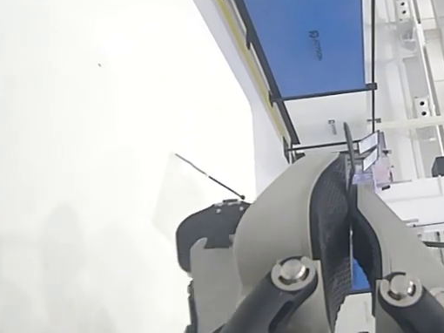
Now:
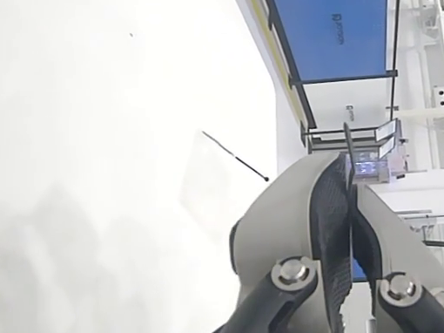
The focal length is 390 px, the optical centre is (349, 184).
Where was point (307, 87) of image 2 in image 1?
[288, 103]
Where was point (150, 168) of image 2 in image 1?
[121, 189]
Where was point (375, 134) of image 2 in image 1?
[358, 147]
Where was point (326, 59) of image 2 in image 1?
[305, 75]
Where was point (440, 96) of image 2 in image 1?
[420, 106]
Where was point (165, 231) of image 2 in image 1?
[139, 250]
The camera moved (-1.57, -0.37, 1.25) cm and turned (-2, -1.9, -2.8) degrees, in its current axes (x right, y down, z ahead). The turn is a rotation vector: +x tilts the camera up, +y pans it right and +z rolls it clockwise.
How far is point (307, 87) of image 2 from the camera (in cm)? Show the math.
Match in image 1: (288, 103)
Lens distortion: small
Corrected for the turn = (288, 103) rotated by (2, 1.9, 2.8) degrees = (305, 87)
Shift in x = 305 - 307 = -2 px, too small to triangulate
Depth ~ 345.0 cm
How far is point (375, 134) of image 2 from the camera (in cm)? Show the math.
Match in image 1: (358, 147)
Lens distortion: small
Corrected for the turn = (358, 147) rotated by (2, 1.9, 2.8) degrees = (373, 134)
Shift in x = 373 - 375 = -2 px, too small to triangulate
Depth ~ 391.8 cm
